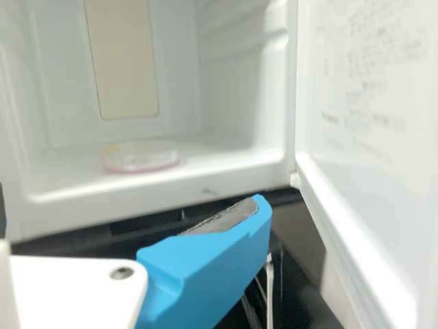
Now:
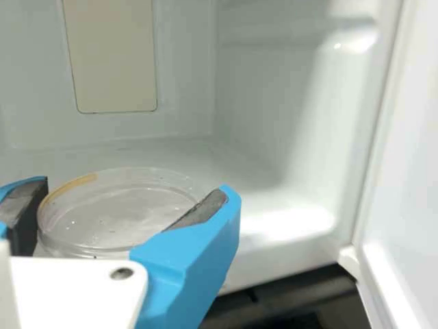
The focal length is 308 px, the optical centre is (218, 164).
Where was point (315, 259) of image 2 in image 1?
[274, 181]
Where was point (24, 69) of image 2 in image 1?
[64, 88]
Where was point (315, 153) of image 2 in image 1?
[267, 117]
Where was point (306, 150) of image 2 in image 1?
[263, 117]
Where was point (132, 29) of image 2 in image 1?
[139, 56]
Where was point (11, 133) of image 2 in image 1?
[54, 135]
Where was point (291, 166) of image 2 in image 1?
[256, 131]
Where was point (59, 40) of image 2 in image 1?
[89, 66]
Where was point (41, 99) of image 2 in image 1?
[75, 109]
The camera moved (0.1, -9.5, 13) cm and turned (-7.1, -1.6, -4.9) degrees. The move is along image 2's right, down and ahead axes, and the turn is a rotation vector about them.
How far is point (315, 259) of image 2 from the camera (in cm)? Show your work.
Same point in image 1: (274, 181)
Lens distortion: small
Without the rotation = (274, 181) rotated by (7.1, 1.6, 4.9) degrees = (283, 148)
Parallax in y = 148 − 259 = -111 px
Pixels from centre = 148 − 164 = -16 px
Depth = (focal length × move down − pixels from centre × move ahead) / parallax = (308 × (-9.5) − (-16) × 13) / (-111) = (-2926 − (-208)) / (-111) = -2718 / (-111) = 24.5 cm
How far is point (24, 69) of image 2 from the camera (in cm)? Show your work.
Same point in image 1: (64, 88)
Lens distortion: small
Without the rotation = (64, 88) rotated by (7.1, 1.6, 4.9) degrees = (77, 34)
Parallax in x = 77 − 24 = 53 px
Pixels from centre = 77 − 218 = -141 px
Depth = (focal length × move right − pixels from centre × move ahead) / parallax = (308 × 0.1 − (-141) × 13) / 53 = (30.8 − (-1833)) / 53 = 1863.8 / 53 = 35.2 cm
